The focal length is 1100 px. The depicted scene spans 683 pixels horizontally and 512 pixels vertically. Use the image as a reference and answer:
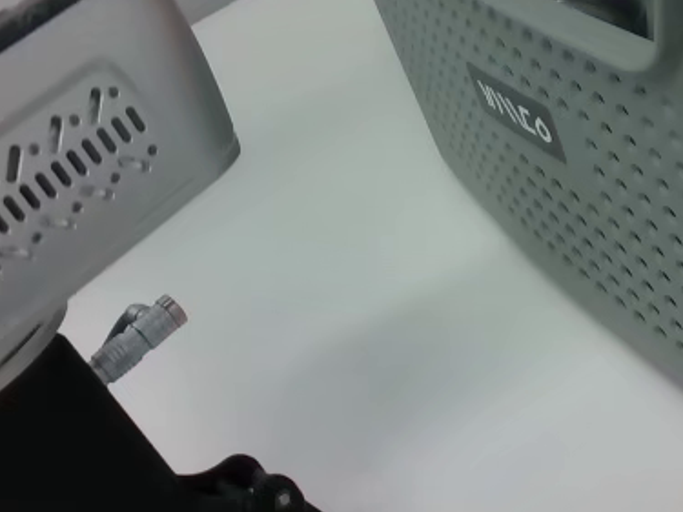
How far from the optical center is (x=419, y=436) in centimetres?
40.2

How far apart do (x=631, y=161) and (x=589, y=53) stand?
4.2 cm

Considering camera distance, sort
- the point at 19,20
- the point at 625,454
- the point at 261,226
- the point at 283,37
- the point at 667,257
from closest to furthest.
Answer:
the point at 19,20
the point at 667,257
the point at 625,454
the point at 261,226
the point at 283,37

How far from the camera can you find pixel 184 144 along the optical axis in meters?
0.213

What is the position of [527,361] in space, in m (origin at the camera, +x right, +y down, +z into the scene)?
(0.069, 0.039, 0.409)

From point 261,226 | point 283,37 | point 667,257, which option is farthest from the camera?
point 283,37

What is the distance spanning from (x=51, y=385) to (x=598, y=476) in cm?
19.5

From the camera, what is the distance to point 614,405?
379mm

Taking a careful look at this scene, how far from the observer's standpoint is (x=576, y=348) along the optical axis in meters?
0.404

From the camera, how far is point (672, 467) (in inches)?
13.86

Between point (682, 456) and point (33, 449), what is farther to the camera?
point (682, 456)

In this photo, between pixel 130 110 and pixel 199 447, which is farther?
pixel 199 447

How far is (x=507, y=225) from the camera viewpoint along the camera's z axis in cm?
44.2

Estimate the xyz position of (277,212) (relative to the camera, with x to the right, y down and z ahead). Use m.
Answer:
(-0.031, -0.022, 0.545)

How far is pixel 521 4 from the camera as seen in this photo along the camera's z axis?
295mm

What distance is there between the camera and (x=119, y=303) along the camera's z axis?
0.539m

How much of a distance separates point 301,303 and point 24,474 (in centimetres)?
25.1

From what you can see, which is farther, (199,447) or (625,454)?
(199,447)

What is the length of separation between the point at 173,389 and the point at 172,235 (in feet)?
0.375

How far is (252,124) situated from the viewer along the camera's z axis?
2.038 ft

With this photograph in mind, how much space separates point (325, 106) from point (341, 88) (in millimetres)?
17

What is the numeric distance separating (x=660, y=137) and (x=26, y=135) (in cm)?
15.6

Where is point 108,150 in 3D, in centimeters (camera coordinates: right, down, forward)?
(-4.3, -2.0, 20.6)
